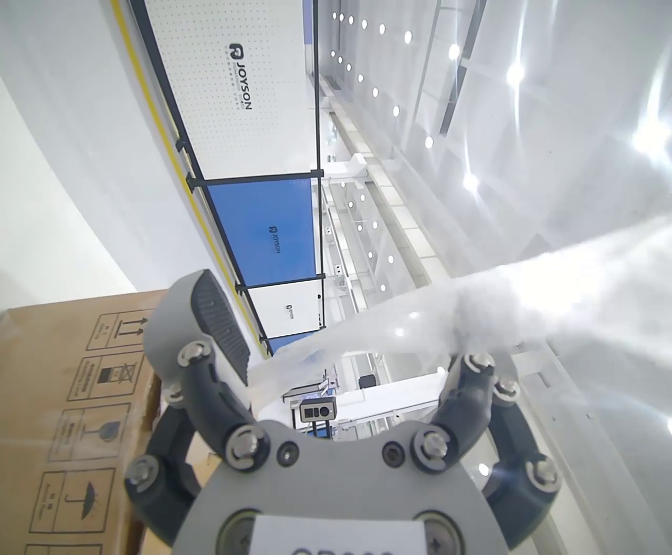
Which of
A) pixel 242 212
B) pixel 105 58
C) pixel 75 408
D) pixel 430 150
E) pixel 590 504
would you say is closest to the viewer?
pixel 75 408

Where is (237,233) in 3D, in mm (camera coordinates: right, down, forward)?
(-1089, -456, 2577)

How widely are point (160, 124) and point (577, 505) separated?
7557mm

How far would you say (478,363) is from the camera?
80mm

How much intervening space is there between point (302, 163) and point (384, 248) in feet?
18.788

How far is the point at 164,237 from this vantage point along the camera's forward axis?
160.0 centimetres

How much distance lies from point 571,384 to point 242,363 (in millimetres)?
5820

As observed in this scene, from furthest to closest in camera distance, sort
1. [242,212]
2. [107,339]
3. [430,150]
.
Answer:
[430,150]
[242,212]
[107,339]

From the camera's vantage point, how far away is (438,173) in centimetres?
638.4

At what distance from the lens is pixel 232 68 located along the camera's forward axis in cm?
161.5

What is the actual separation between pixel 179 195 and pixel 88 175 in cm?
88.3

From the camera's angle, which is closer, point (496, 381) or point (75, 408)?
point (496, 381)

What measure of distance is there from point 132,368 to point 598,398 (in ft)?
18.700

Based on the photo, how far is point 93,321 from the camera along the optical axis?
19.2cm

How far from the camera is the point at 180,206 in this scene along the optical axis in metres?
1.879

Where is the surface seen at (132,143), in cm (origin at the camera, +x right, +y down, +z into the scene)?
(-120.2, -76.6, 135.4)

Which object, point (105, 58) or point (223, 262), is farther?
point (223, 262)

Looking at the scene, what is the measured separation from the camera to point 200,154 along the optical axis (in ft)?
6.452

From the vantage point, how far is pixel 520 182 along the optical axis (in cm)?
449.1

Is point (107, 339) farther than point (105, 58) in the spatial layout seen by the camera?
No

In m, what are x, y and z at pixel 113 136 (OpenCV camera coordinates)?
(-1.174, -0.718, 1.199)

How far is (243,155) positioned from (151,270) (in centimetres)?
118.6

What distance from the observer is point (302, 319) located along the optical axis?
3.976 meters
